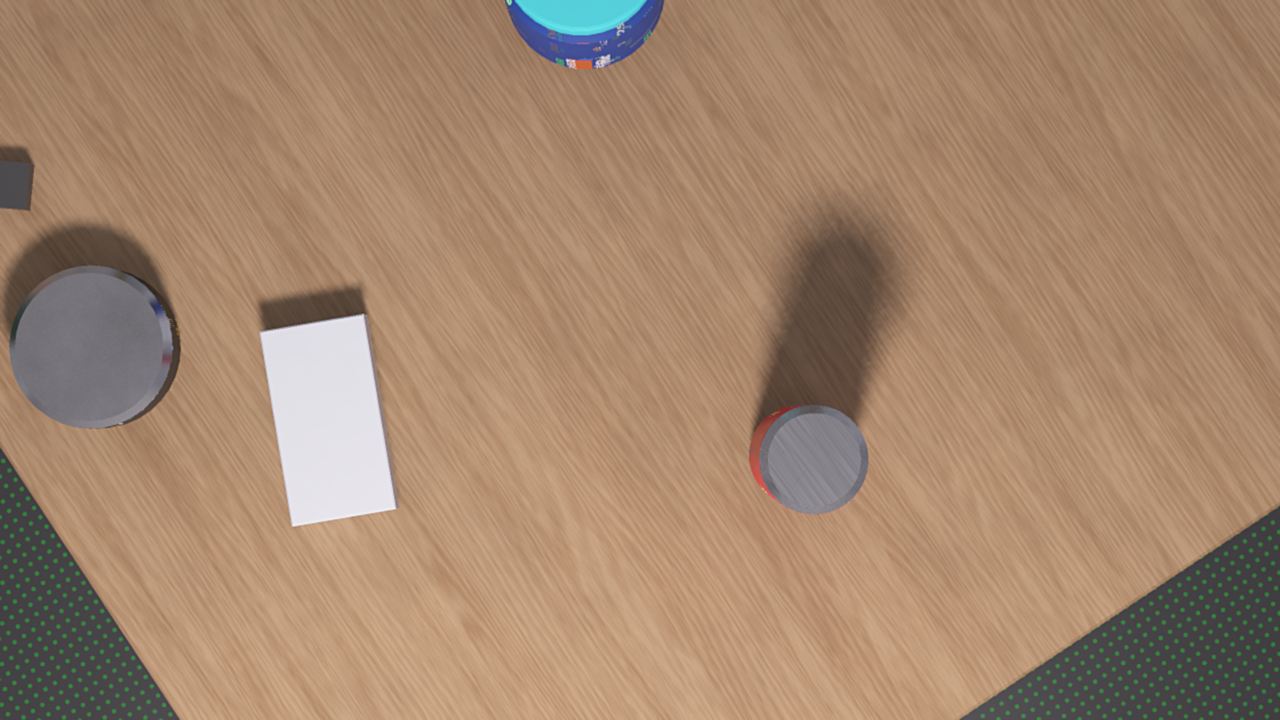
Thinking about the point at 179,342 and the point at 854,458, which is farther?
the point at 179,342

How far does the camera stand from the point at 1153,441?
1459mm

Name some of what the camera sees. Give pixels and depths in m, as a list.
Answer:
- can (809,458): 1.325 m

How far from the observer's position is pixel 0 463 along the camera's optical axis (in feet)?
7.500

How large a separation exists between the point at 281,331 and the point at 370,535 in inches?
4.68

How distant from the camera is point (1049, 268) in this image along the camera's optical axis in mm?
1461

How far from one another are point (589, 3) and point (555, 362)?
0.214 metres

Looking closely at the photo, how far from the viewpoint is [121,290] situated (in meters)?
1.425

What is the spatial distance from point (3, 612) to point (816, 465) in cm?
115.0

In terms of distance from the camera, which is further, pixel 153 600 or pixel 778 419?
pixel 153 600

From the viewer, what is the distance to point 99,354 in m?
1.425

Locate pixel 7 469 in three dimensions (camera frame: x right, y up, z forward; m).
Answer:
(-0.527, -0.091, 2.286)

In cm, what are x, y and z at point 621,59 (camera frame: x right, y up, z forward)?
(-1.0, 15.9, 145.4)

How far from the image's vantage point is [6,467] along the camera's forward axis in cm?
228.6

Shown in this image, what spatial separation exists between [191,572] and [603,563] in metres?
0.219

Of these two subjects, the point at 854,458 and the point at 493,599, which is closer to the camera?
the point at 854,458

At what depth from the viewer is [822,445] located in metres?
1.325

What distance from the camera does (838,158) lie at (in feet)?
4.795
